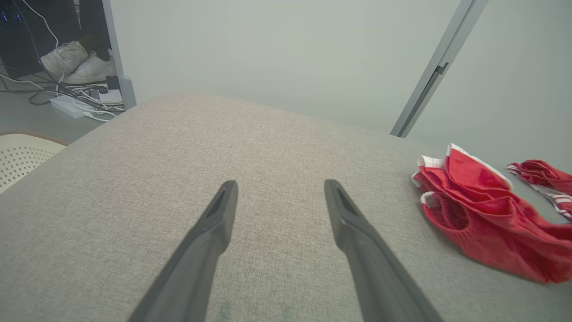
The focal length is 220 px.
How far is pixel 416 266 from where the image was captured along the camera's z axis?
0.215 m

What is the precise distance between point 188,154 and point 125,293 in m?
0.168

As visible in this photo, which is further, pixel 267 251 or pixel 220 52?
pixel 220 52

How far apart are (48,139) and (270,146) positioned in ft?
2.327

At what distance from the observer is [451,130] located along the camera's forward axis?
0.761 m

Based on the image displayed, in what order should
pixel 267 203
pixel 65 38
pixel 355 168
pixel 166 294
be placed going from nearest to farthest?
pixel 166 294 < pixel 267 203 < pixel 355 168 < pixel 65 38

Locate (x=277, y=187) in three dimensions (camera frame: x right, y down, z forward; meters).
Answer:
(-0.010, 0.020, 0.264)

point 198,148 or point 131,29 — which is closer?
point 198,148

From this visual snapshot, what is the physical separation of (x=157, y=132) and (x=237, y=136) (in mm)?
115

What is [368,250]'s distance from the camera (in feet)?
0.223

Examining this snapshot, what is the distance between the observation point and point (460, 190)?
246mm

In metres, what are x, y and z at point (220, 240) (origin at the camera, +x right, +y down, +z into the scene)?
(-0.023, 0.025, 0.077)

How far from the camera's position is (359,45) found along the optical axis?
629 mm

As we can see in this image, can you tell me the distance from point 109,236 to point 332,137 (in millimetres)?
341

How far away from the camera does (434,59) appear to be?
63.5cm

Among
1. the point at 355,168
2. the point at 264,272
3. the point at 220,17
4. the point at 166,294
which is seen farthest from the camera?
the point at 220,17

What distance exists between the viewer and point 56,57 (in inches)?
39.91

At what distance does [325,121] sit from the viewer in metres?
0.473

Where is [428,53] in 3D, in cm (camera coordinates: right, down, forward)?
(41.6, -34.2, 62.6)

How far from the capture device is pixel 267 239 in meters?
0.210

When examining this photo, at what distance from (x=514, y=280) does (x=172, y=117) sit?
49.9 cm

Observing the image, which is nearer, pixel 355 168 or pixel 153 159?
pixel 153 159

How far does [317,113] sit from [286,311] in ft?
2.203
